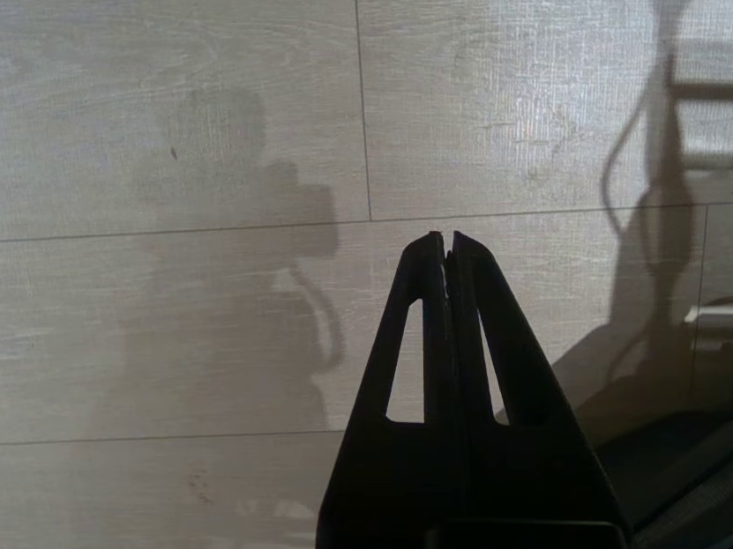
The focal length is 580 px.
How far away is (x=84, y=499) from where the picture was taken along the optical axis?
58.2 centimetres

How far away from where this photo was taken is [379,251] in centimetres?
49.4

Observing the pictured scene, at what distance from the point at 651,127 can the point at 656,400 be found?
24.8 centimetres

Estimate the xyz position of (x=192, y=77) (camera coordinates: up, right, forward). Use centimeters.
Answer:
(15.7, -13.8, 46.5)

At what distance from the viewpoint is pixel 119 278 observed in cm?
51.5

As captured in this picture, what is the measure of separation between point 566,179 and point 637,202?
0.064m

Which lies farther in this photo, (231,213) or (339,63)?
(231,213)

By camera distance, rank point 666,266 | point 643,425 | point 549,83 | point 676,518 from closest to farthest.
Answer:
point 676,518
point 549,83
point 666,266
point 643,425

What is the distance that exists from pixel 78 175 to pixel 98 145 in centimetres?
3.2

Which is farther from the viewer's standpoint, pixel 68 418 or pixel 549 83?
pixel 68 418

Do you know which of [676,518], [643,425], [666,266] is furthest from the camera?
[643,425]

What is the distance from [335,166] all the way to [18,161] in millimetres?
266

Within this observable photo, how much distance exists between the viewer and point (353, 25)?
0.446 metres

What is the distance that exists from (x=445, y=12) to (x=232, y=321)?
0.313 meters

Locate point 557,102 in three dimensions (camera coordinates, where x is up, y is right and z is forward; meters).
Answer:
(0.138, 0.154, 0.452)

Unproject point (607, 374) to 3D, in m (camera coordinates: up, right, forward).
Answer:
(-0.091, 0.221, 0.513)

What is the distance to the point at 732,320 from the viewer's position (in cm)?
49.2

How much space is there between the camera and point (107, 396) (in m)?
0.548

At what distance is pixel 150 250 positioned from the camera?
1.662ft

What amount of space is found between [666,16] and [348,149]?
267 mm

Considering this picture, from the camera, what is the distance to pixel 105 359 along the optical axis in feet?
1.765

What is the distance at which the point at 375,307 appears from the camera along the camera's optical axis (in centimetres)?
50.7
